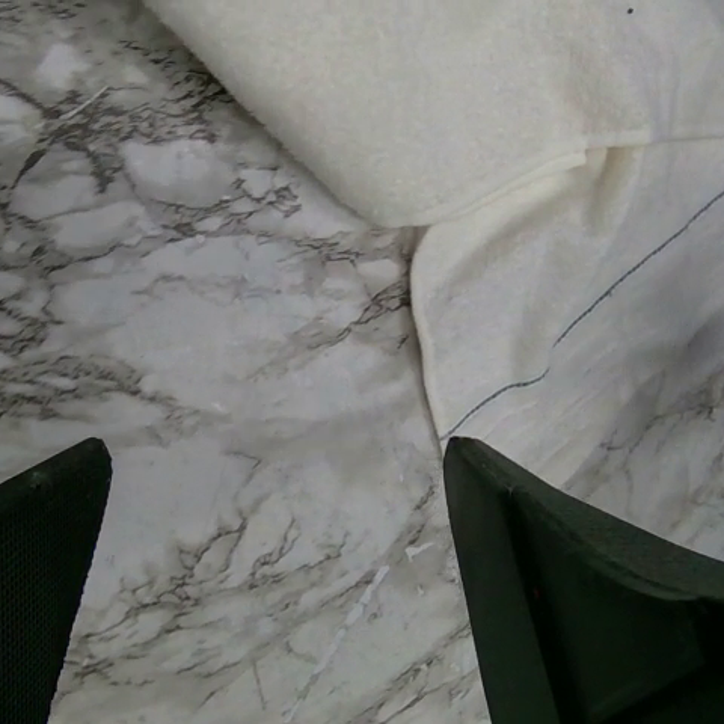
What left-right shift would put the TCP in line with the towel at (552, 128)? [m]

0.118 m to the right.

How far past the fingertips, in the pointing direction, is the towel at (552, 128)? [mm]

185 mm.

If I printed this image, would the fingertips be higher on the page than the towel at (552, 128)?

No.

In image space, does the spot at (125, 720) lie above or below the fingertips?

Below.

